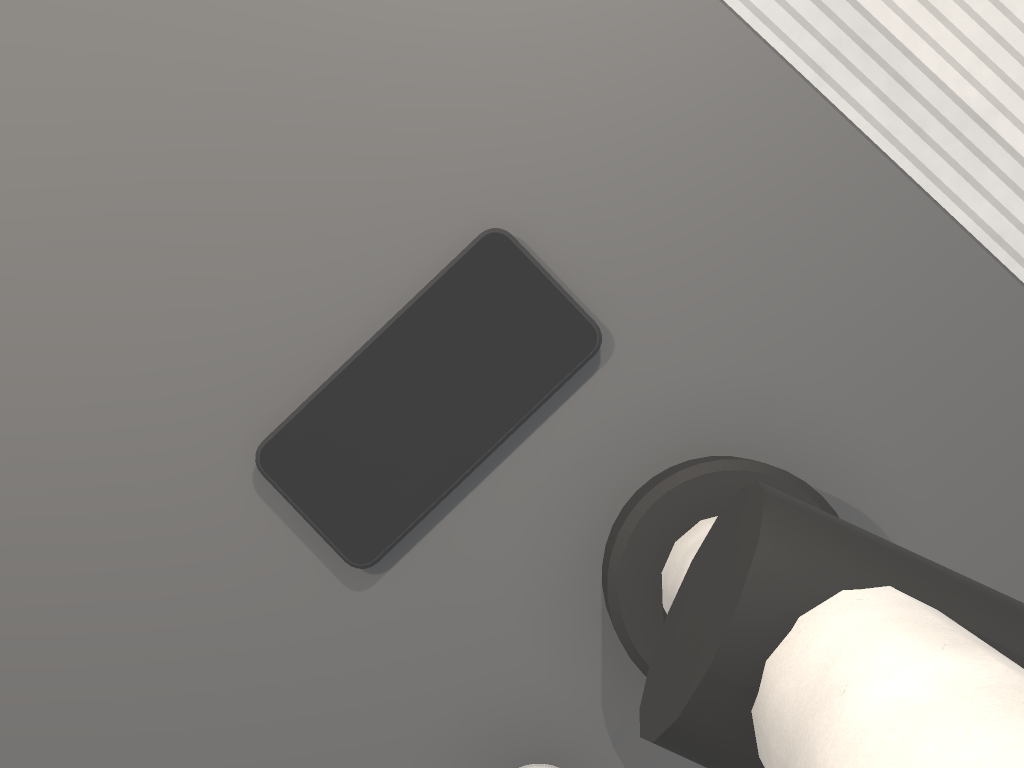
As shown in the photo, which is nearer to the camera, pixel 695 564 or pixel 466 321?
pixel 695 564

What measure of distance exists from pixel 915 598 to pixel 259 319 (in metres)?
0.301

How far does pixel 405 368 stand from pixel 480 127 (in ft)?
0.347

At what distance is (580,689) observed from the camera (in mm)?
505

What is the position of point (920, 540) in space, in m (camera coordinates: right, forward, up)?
(0.170, 0.506, -0.065)

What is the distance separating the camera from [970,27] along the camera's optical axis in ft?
4.142

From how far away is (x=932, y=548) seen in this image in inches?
19.91

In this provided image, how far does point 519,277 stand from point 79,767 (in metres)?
0.273

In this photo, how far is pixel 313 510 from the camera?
1.630 feet

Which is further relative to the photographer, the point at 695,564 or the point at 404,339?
the point at 404,339

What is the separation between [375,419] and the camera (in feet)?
1.632

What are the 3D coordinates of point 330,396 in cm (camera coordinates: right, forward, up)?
(-7.4, 49.7, -0.5)

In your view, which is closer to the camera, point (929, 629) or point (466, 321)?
point (929, 629)

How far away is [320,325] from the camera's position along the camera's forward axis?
0.506 metres

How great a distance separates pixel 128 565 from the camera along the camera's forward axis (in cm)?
50.5

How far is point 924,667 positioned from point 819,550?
7.4 cm

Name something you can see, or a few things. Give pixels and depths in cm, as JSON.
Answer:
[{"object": "phone", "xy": [428, 398], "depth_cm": 49.8}]

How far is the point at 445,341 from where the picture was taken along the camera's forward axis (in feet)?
1.633
